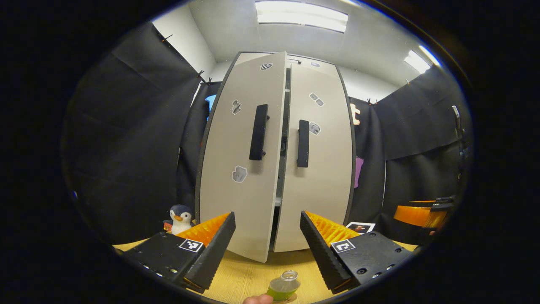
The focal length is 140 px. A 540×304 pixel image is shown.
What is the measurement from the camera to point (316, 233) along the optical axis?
0.315 feet

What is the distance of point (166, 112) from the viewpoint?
0.743m

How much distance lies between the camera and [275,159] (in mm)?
306

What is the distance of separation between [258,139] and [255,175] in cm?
9.6

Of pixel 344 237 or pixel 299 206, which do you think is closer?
pixel 344 237

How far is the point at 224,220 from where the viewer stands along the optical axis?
12.1 centimetres

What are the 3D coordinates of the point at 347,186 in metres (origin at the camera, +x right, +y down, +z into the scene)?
(0.239, 0.117, 0.378)

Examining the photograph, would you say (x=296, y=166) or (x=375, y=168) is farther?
(x=375, y=168)

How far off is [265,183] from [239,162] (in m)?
0.093

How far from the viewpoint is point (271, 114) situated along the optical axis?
333mm

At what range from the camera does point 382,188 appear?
0.972 meters

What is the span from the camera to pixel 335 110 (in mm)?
400

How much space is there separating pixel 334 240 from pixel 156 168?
1.046 m

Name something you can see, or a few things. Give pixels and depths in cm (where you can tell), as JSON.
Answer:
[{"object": "penguin toy", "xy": [181, 217], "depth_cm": 43.8}, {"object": "table", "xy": [242, 278]}, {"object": "bottle", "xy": [283, 286]}]

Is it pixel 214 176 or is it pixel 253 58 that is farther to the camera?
pixel 253 58

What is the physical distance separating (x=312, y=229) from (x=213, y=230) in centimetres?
9.1

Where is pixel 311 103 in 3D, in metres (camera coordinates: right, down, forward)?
(0.118, -0.175, 0.376)

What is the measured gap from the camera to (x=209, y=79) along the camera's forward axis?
1254mm
